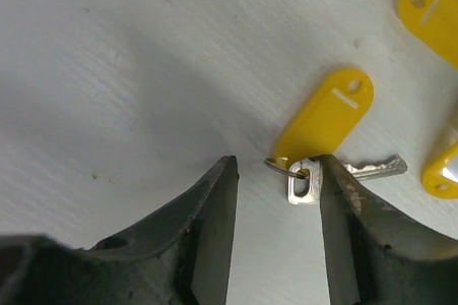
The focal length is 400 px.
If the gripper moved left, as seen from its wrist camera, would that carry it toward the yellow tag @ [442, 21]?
no
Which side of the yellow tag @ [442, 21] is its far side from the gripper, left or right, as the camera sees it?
right
